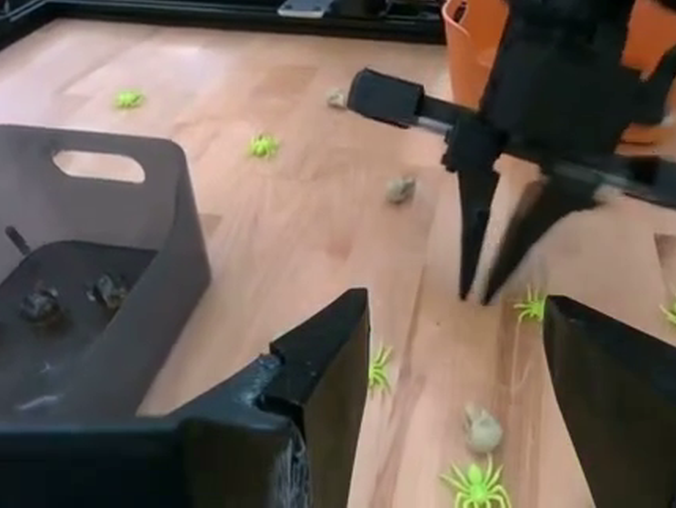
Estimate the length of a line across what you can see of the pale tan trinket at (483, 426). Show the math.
True size ≈ 2.0 cm
Opposite edges: (483, 407), (483, 453)
Apparent size = 453 − 407 = 46 px
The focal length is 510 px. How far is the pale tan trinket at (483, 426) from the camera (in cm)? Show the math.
Distance = focal length × true size / apparent size = 510 × 2.0 / 46 = 22.2 cm
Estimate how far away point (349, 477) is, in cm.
8.7
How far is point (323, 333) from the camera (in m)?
0.08
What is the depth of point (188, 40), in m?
0.55
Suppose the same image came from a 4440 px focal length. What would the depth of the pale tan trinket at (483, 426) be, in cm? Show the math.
Distance = focal length × true size / apparent size = 4440 × 2.0 / 46 = 193.0 cm
